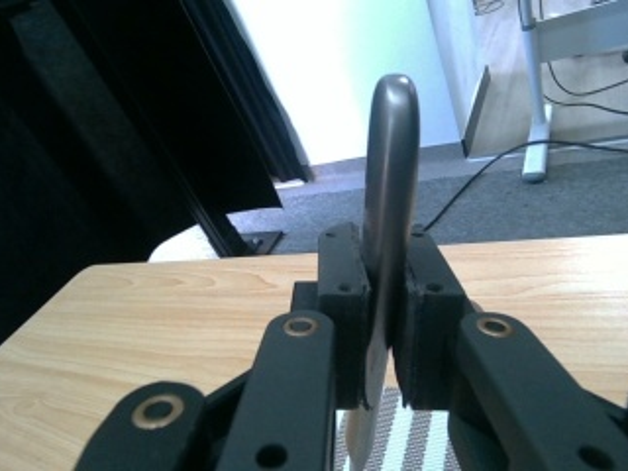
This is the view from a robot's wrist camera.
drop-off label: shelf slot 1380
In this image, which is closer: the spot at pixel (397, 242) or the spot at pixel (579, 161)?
the spot at pixel (397, 242)
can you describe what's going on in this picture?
a black two-fingered gripper is holding a metal utensil upright over a light wooden table, with a striped grey and white patch below it. behind the table there's grey carpet, a pale wall, a dark area on the left, and a white furniture leg with black cables on the right.
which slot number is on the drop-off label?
the label says slot 1380.
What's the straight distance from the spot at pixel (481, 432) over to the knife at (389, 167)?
48 mm
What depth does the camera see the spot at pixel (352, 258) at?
91 mm
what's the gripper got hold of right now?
it's gripping a shiny metal utensil with a rounded handle end, which looks like a knife.
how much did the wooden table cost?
i can't tell the table's price from a photo.
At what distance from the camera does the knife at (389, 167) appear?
77 mm
